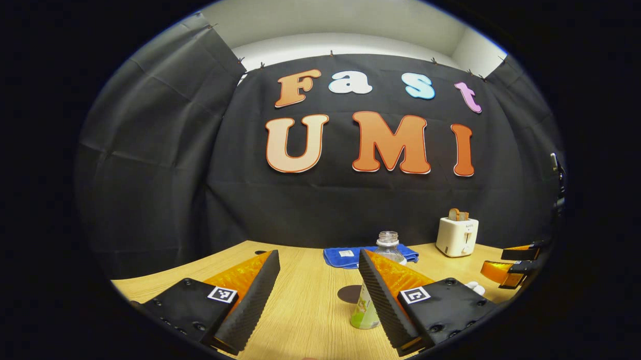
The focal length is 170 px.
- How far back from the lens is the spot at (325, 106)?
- 73.2 centimeters.
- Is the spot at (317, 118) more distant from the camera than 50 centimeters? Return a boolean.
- true
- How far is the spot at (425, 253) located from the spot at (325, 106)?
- It's about 88.4 centimeters.
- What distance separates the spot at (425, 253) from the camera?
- Maybe 52.2 centimeters.
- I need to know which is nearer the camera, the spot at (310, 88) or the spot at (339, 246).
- The spot at (339, 246) is closest.
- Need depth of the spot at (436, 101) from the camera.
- Around 63.5 centimeters.
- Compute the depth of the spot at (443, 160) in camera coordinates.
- 62.4 centimeters.
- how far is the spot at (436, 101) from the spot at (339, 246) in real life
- Estimated: 98.6 centimeters.
